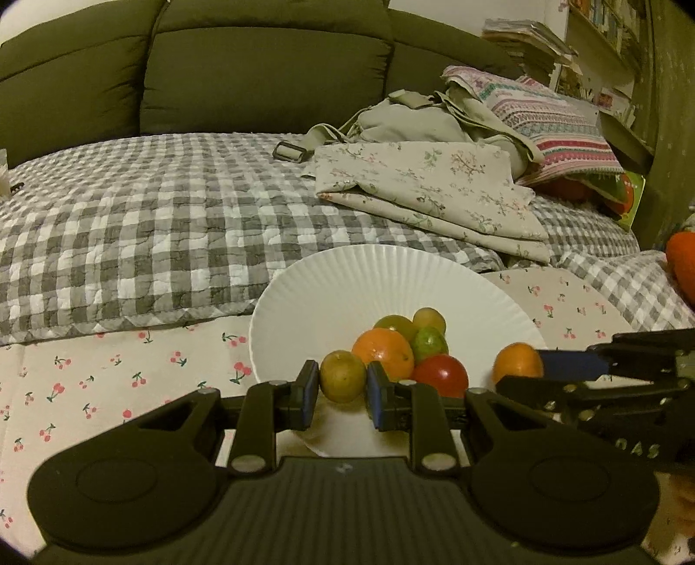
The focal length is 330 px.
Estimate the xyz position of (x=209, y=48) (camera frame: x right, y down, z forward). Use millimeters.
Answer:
(-295, -538, 516)

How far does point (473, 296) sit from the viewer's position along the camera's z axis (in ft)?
0.863

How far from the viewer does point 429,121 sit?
51.8cm

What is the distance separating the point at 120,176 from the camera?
308 mm

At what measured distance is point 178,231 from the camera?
23.7 cm

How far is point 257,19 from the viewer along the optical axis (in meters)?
0.520

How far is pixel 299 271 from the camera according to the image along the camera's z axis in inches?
9.58

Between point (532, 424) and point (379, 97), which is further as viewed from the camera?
point (379, 97)

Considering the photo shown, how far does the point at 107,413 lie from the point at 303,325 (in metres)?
0.150

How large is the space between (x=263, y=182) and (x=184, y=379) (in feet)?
0.742

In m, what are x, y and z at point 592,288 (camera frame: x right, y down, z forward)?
(0.304, -0.004, 0.308)

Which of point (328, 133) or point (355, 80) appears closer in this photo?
point (328, 133)

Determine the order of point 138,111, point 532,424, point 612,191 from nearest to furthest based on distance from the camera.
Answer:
1. point 532,424
2. point 612,191
3. point 138,111

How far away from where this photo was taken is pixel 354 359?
0.510ft

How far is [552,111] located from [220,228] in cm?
64.2

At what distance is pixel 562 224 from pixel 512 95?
0.920 feet

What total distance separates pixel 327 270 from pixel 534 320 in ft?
0.702

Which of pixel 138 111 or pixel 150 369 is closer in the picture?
pixel 150 369

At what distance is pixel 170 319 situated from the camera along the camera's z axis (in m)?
0.219

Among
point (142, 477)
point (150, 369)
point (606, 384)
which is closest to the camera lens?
point (142, 477)

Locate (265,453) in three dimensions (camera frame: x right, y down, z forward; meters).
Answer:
(-0.018, 0.036, 0.065)

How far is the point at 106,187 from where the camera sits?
268 millimetres

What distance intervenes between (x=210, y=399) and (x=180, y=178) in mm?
298
